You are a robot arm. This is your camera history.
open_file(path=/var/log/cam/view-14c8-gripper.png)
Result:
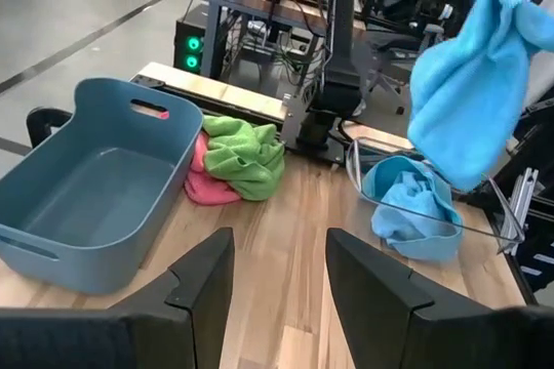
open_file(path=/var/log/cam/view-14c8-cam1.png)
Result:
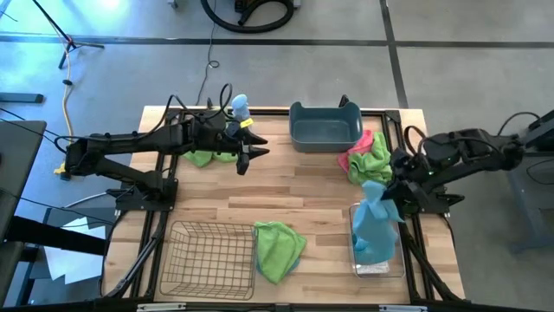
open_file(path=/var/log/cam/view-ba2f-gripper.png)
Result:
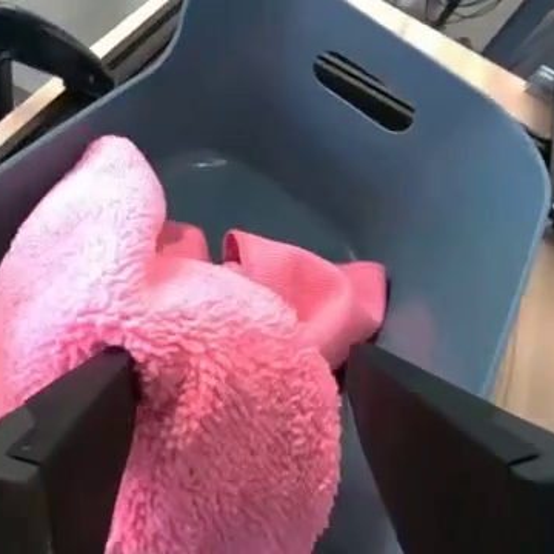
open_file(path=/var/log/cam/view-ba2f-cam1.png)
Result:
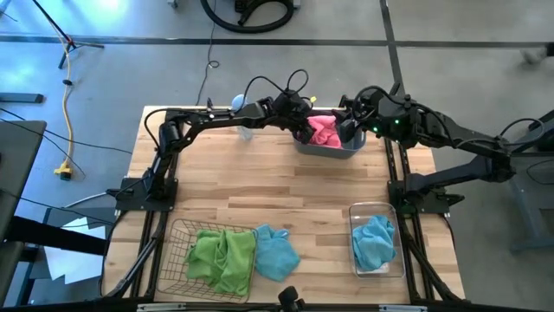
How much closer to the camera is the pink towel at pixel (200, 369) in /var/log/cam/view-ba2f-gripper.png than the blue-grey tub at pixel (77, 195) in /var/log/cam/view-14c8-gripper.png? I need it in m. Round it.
0.36
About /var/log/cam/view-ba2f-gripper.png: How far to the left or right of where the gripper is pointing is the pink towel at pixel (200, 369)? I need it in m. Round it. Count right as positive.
-0.01
